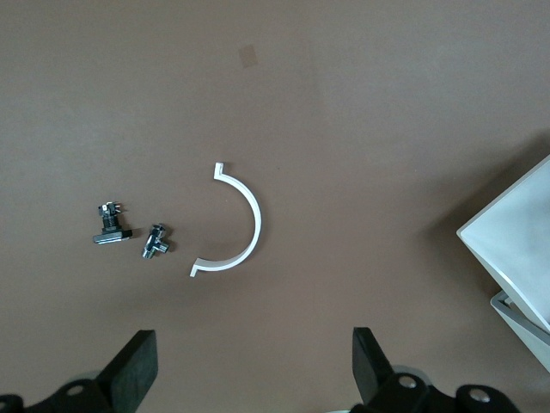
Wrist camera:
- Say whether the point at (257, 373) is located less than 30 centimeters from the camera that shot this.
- No
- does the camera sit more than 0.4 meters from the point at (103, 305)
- Yes
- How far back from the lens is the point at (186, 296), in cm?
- Looks like 58 centimeters.
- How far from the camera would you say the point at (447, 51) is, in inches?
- Estimated at 19 inches.
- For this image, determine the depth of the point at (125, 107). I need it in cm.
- Maybe 52 centimeters.
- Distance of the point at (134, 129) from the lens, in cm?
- Close to 53 centimeters.
